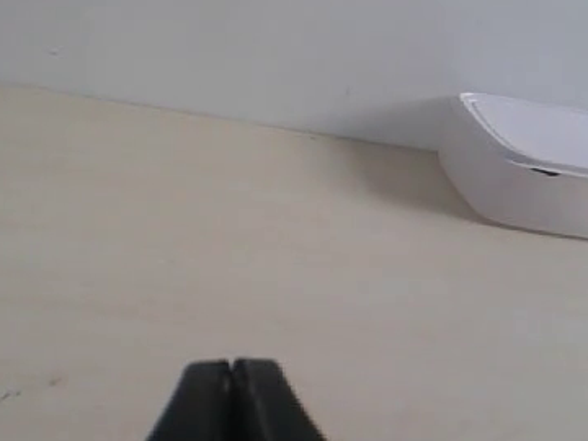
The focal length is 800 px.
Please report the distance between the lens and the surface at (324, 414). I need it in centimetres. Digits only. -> 41.2
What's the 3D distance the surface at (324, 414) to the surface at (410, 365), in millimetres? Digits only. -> 77
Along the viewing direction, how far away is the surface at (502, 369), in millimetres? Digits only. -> 486
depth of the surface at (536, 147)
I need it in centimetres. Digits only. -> 64.1
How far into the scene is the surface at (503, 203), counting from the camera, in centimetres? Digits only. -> 64.4
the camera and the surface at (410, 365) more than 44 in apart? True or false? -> false
